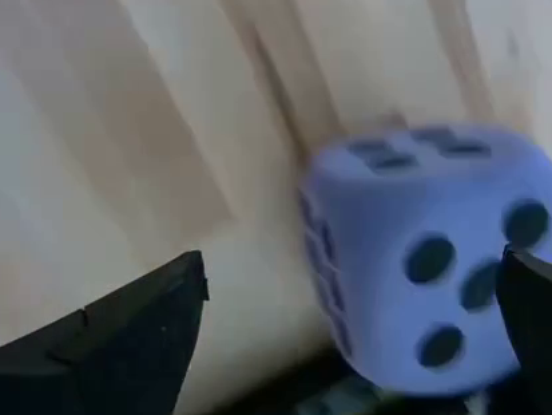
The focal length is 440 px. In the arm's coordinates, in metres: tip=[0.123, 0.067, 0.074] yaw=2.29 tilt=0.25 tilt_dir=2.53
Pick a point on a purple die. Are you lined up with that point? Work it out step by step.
Purple die: pixel (433, 249)
Where the gripper would land: (322, 221)
Offset right in the image ≈ 0.032 m
Offset up in the image ≈ -0.006 m
Image right, in the arm's axes = (cos(yaw), sin(yaw)) = (cos(2.29), sin(2.29)) = (-0.659, 0.752)
Image up, in the arm's axes = (-sin(yaw), cos(yaw)) = (-0.752, -0.659)
Move = offset right × image right + offset up × image up = 0.032 × (-0.659, 0.752) + (-0.006) × (-0.752, -0.659) = (-0.017, 0.028) m
Target = tip + move = (0.123, 0.067) + (-0.017, 0.028) = (0.106, 0.095) m
Distance to move = √((-0.017)² + 0.028²) = 0.033 m
Lined up (within 0.02 m)? 0.033 ≥ 0.02, so no
